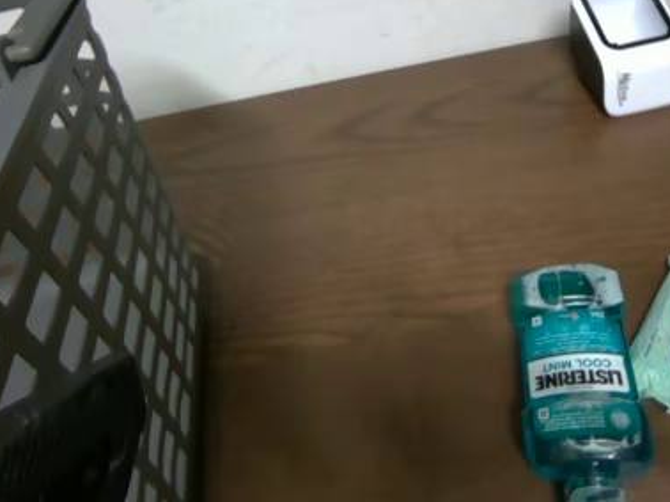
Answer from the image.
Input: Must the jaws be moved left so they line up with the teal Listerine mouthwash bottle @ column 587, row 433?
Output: no
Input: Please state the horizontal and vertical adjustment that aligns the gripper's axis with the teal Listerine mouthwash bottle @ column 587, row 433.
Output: right 10 cm, down 19 cm
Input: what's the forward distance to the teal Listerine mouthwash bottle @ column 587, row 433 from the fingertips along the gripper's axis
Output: 15 cm
